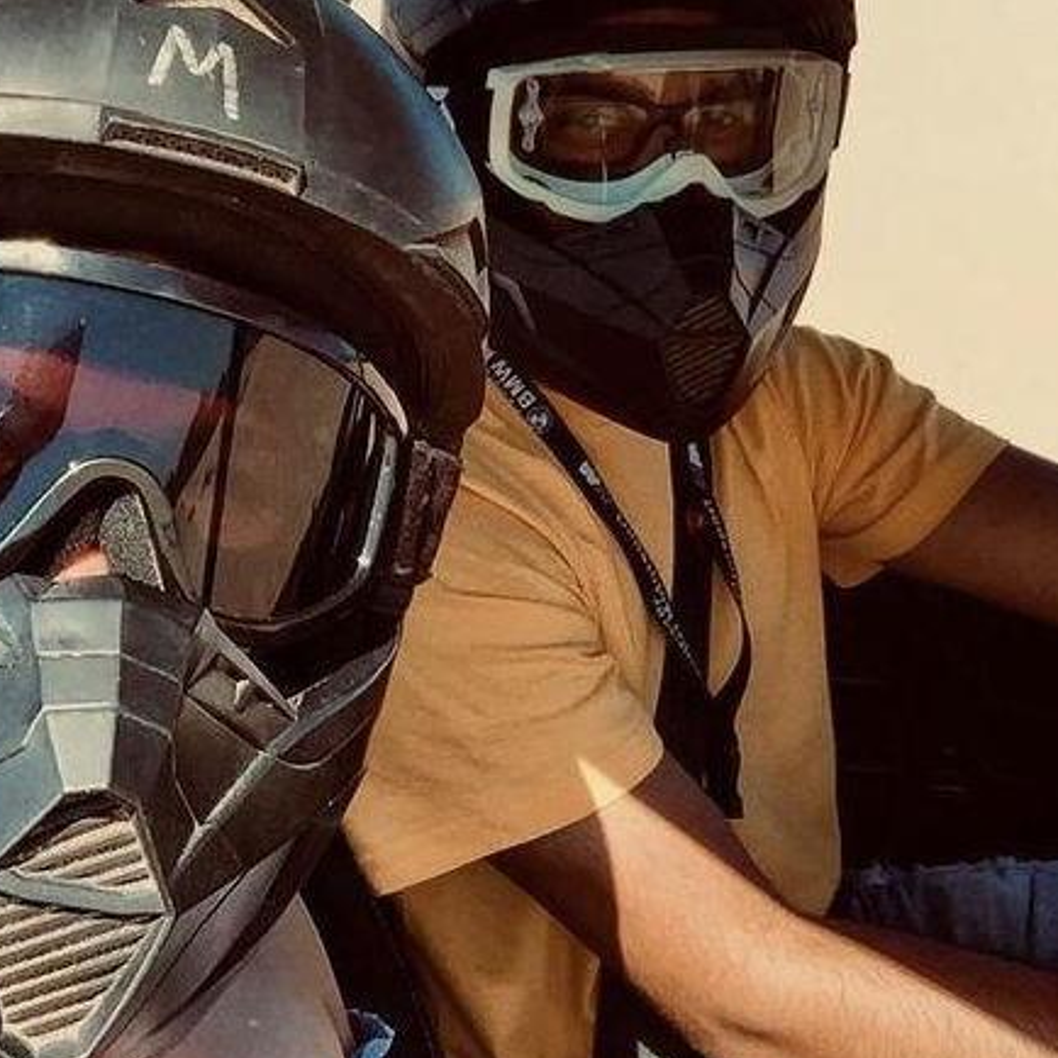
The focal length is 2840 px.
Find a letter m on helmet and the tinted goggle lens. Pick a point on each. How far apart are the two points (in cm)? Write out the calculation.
Letter m on helmet: pixel (198, 64), depth ≈ 88.0 cm
Tinted goggle lens: pixel (62, 401), depth ≈ 88.9 cm
Difference across the image ≈ 11.3 cm
Depth difference = 88.9 − 88.0 = 0.9 cm
Distance = √(difference across the image² + depth difference²) = √(11.3² + 0.9²) = 11.3 cm
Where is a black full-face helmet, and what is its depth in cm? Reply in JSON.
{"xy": [635, 86], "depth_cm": 119.1}
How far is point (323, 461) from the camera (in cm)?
95.0
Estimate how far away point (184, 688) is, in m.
0.857
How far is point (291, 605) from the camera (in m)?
0.941
